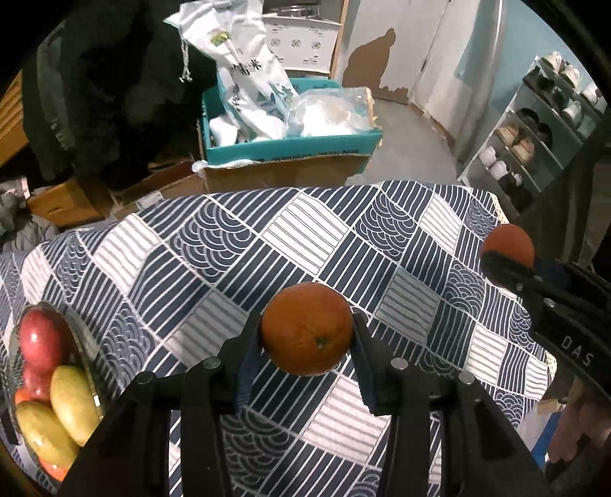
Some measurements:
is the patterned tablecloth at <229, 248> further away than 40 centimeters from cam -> no
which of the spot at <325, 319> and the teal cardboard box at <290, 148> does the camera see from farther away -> the teal cardboard box at <290, 148>
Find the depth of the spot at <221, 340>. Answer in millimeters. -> 193 millimeters
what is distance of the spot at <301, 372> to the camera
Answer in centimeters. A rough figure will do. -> 10 centimeters
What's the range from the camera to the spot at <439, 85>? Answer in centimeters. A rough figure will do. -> 108 centimeters
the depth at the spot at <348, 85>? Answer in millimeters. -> 1244 millimeters
